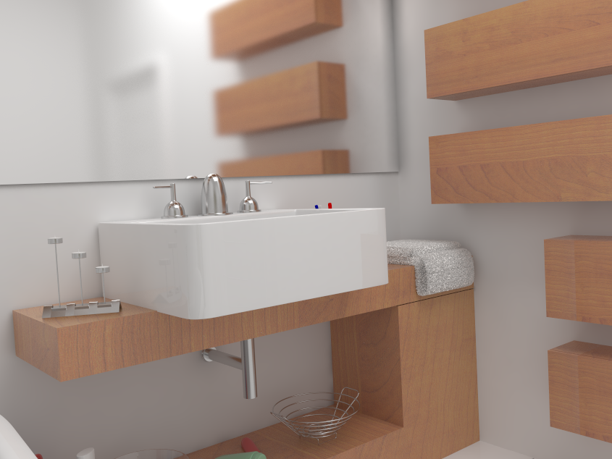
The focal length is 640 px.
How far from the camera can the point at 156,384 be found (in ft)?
6.54

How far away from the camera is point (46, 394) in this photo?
1787 mm

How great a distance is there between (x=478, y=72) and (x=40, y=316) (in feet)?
5.02

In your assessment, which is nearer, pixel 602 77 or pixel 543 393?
pixel 602 77

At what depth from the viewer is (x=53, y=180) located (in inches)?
70.0

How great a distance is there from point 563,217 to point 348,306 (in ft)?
2.55

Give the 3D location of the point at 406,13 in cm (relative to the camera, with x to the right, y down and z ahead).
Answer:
(40, -87, 256)

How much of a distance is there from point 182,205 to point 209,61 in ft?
1.57

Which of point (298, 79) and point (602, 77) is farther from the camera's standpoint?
point (298, 79)

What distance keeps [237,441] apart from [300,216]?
2.99 feet

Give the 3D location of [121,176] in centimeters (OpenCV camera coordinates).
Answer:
(-54, -16, 190)

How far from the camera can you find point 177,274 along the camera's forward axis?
4.92 feet

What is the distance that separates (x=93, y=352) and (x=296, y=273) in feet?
1.70

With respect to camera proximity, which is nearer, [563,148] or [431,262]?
[563,148]

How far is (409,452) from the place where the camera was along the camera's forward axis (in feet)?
7.21

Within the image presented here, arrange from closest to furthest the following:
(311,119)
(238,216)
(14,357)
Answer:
(14,357)
(238,216)
(311,119)

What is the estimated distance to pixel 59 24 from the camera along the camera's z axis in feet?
5.84

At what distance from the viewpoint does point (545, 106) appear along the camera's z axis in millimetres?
2127

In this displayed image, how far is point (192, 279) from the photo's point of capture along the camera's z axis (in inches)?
57.8

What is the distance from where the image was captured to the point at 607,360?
1.87 meters

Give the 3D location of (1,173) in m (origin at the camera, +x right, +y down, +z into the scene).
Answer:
(-0.80, -0.15, 1.69)

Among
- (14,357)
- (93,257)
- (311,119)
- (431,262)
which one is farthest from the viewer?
(311,119)

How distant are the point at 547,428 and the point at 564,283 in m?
0.59
